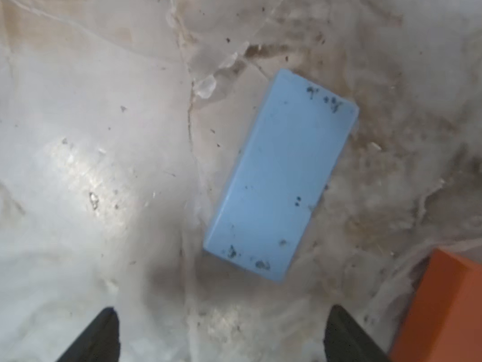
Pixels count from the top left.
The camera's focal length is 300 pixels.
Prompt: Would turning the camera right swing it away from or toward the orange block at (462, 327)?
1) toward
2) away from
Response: 1

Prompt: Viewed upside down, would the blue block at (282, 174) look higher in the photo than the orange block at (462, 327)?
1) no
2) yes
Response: 1

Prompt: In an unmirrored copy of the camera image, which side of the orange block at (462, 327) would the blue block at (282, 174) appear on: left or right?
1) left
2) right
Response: 1

